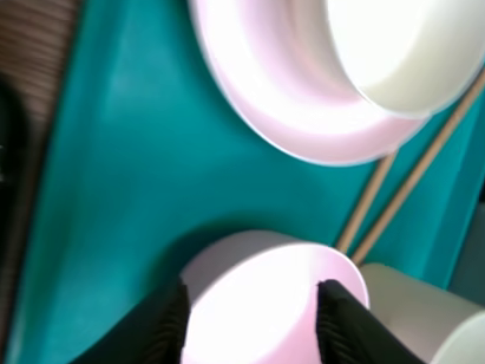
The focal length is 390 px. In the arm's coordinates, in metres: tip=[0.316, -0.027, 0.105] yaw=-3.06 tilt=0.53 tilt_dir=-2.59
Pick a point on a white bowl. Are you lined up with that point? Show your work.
White bowl: at (398, 4)
Going straight down, the gripper lands at: (148, 179)
Gap right in the picture ≈ 0.152 m
Gap up in the picture ≈ 0.094 m
Picture right, in the arm's axes = (cos(yaw), sin(yaw)) = (cos(-3.06), sin(-3.06)) = (-0.997, -0.082)
Picture up, in the arm's axes = (-sin(yaw), cos(yaw)) = (0.082, -0.997)
Move = gap right × picture right + gap up × picture up = 0.152 × (-0.997, -0.082) + 0.094 × (0.082, -0.997) = (-0.144, -0.106) m
New position = tip + move = (0.316, -0.027) + (-0.144, -0.106) = (0.172, -0.133) m
Length of the move = √((-0.144)² + (-0.106)²) = 0.179 m
Lined up (within 0.02 m)? 0.179 ≥ 0.02, so no
